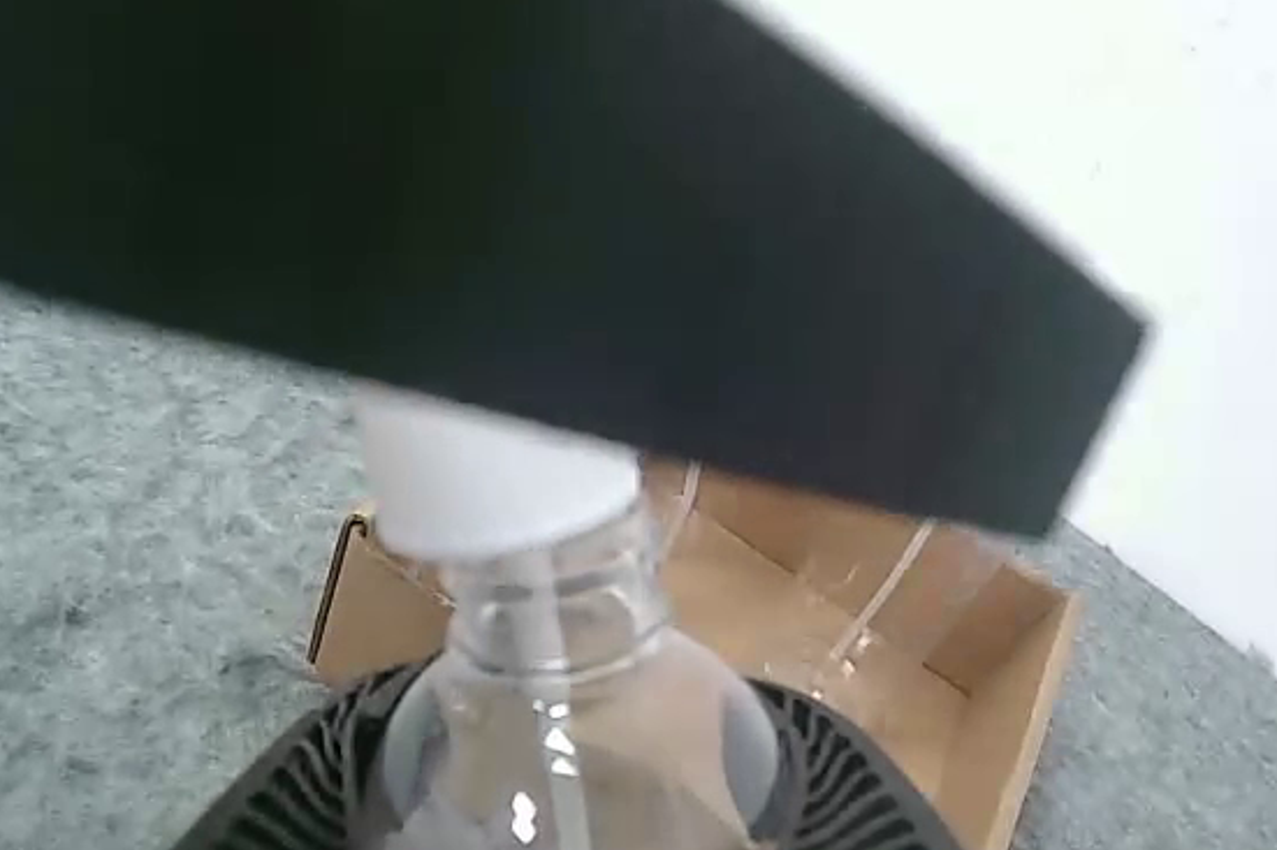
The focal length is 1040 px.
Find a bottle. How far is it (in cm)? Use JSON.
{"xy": [568, 825], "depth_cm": 9.7}
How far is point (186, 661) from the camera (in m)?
0.24
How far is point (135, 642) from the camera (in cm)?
24.4
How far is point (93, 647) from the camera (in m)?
0.24
